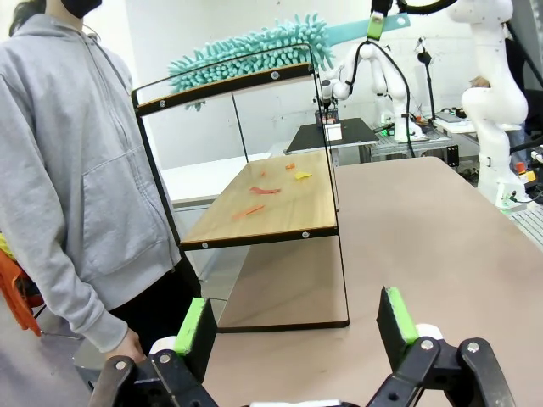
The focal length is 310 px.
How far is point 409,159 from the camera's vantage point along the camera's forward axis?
103.3 cm

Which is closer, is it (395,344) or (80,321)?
(395,344)

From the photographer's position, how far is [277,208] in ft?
1.401

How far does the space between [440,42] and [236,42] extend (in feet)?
11.555

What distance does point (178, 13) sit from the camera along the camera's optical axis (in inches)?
90.80

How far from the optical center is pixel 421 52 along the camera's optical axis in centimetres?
195.7

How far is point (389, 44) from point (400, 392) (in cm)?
362.5

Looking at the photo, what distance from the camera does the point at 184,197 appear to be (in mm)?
1176

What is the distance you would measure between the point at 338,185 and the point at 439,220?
369 mm

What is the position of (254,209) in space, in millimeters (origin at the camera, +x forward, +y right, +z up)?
(440, -26, -1)

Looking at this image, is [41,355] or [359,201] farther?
[41,355]

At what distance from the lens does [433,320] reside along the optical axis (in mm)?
367

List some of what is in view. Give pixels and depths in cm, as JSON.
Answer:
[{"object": "person", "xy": [69, 169], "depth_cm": 44.5}]

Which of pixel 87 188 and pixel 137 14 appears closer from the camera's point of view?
pixel 87 188

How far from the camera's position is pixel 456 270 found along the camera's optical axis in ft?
1.474

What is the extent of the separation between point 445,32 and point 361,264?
362.1cm

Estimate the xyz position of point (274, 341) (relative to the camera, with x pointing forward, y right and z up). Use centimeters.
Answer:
(40.5, 0.3, -18.7)

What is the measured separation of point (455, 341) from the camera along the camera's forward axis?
0.323 metres
